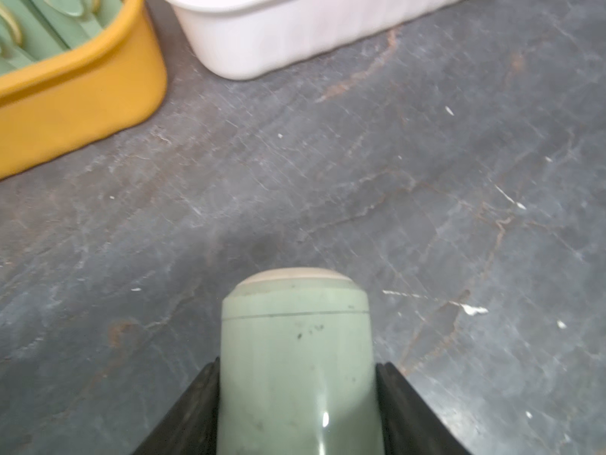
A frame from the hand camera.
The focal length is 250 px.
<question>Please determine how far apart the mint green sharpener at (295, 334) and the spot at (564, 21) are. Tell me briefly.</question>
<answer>approx 37.4 centimeters</answer>
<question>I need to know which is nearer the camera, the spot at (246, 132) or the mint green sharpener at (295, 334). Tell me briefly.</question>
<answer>The mint green sharpener at (295, 334) is closer.</answer>
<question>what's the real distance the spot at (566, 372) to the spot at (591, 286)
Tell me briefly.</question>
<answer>Approximately 5.9 centimeters.</answer>
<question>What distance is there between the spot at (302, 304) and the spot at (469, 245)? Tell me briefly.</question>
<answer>About 16.0 centimeters, straight-line.</answer>
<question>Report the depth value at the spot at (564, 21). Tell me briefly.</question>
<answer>Roughly 24.9 centimeters from the viewpoint.</answer>
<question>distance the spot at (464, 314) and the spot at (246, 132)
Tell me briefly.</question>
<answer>roughly 20.3 centimeters</answer>
